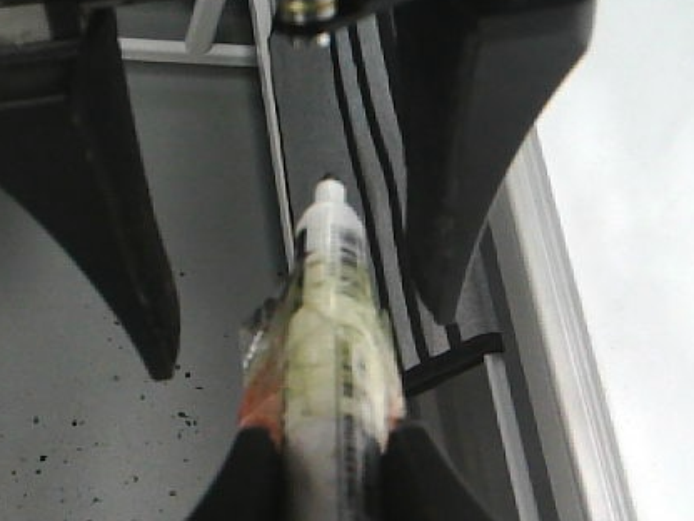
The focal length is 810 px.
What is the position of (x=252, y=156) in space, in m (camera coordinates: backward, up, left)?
(-1.218, 0.156, 0.141)

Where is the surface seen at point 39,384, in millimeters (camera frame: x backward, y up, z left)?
(-1024, -156, 386)

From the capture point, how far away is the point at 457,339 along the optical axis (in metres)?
0.478

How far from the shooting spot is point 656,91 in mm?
335

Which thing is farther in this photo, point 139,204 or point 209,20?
point 209,20

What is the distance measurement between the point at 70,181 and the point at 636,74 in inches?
10.97

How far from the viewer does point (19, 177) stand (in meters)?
0.122

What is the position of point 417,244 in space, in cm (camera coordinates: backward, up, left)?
(-16.1, 0.3, -1.4)

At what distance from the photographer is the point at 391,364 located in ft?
0.427

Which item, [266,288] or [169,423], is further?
[266,288]

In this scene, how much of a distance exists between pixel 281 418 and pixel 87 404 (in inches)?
38.93

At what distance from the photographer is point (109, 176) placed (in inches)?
5.03

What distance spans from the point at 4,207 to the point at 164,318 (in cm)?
102.2

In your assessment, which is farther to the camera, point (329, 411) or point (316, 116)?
point (316, 116)

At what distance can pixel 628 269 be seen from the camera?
33.2cm

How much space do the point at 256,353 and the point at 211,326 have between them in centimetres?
99.5

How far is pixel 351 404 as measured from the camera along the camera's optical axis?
0.366 feet

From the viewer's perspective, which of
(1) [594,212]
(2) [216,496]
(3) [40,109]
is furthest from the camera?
(1) [594,212]

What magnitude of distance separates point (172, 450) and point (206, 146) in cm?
43.9

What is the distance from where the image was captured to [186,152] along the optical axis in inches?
46.75

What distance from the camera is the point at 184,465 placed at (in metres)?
1.049

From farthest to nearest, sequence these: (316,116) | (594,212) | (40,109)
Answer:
1. (316,116)
2. (594,212)
3. (40,109)

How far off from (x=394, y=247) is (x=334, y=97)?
5.67 inches
